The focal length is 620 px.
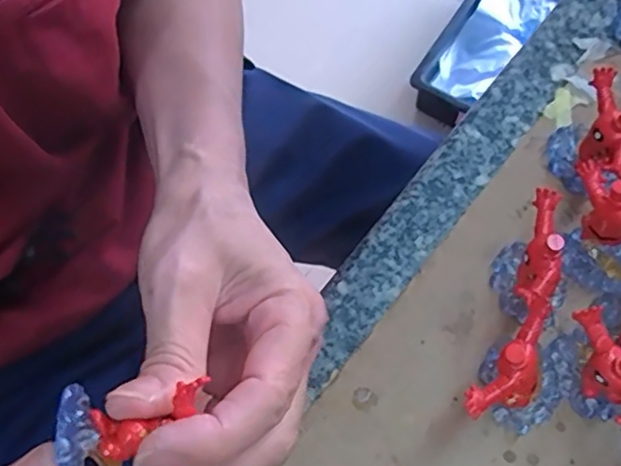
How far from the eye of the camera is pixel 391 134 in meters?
0.55

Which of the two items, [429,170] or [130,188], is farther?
[130,188]

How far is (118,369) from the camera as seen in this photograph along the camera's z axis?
41.0 centimetres

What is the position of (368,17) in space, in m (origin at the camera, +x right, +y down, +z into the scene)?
(0.128, -0.479, 1.384)

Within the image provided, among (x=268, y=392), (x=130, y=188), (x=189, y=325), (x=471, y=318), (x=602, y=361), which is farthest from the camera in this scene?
(x=130, y=188)

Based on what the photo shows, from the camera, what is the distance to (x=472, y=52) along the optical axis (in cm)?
116.4

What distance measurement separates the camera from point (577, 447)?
0.840 feet

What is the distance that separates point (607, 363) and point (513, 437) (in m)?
0.05

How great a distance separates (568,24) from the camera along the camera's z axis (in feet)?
1.14

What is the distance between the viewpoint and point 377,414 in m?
0.26

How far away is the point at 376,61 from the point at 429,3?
161 millimetres

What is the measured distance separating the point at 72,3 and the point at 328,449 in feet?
0.67

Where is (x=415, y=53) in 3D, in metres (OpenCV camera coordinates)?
(0.224, -0.381, 1.323)

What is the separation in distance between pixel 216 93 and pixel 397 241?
0.11 meters

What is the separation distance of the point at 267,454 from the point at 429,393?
0.308 ft

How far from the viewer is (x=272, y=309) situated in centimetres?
20.5

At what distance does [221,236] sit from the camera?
8.59 inches

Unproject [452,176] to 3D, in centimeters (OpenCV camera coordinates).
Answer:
(7.1, -2.8, 31.1)

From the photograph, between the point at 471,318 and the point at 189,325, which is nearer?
the point at 189,325

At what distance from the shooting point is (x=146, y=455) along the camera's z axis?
169 millimetres

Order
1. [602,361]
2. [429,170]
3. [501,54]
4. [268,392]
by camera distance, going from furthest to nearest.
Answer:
[501,54] → [429,170] → [602,361] → [268,392]

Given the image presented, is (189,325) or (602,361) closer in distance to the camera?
(189,325)

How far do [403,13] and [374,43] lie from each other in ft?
0.28
